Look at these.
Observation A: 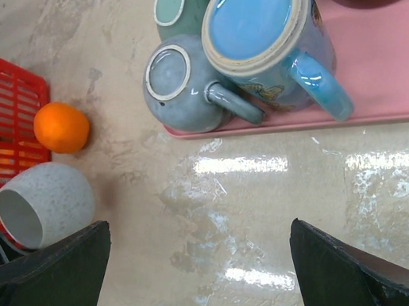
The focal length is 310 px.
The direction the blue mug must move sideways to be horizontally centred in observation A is left.
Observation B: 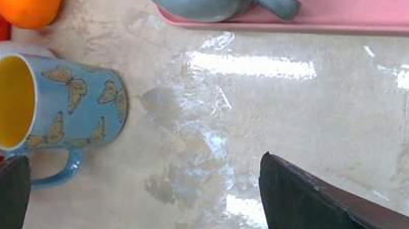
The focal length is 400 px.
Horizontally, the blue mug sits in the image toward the left.
